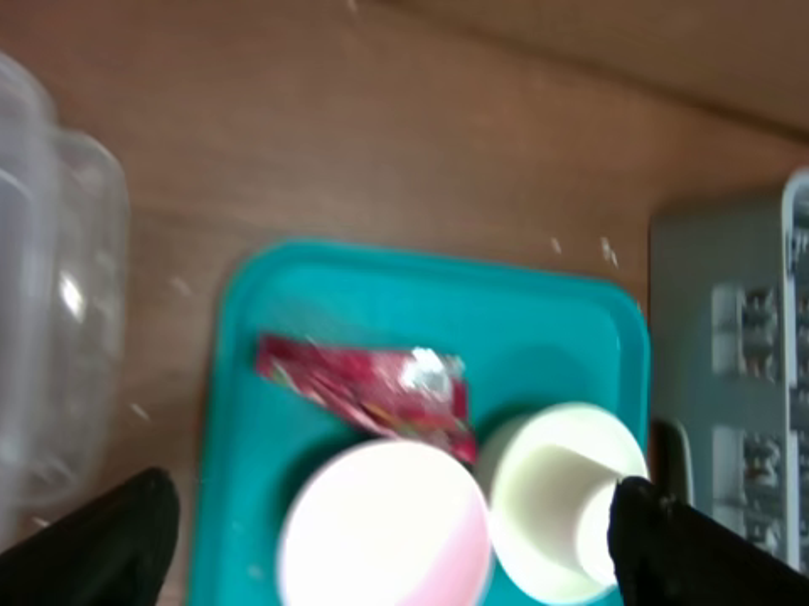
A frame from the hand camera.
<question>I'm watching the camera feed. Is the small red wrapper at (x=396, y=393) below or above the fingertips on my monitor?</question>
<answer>Above.</answer>
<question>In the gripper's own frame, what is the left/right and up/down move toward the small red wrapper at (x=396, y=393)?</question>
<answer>0.1 cm right, then 12.0 cm down.</answer>
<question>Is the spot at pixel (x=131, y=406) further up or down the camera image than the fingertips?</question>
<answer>Up.</answer>
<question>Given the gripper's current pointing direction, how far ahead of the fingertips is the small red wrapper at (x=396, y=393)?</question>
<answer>Roughly 20.1 cm.</answer>
